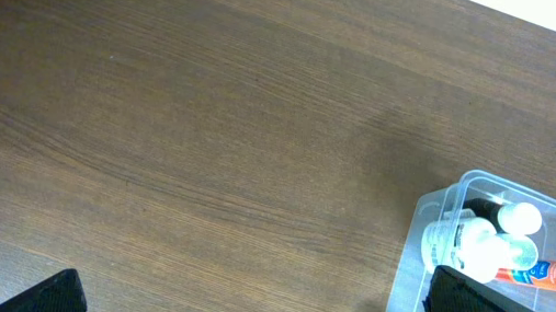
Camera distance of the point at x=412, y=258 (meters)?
The camera is 0.433 m from the point at x=412, y=258.

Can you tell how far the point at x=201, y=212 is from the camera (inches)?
Its depth is about 16.4 in.

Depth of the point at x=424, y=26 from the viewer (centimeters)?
About 52.7 cm from the camera.

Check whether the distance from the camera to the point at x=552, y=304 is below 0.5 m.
Yep

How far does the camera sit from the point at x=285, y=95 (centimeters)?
46.9 cm from the camera.

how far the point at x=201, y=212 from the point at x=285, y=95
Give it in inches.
roughly 7.3 in

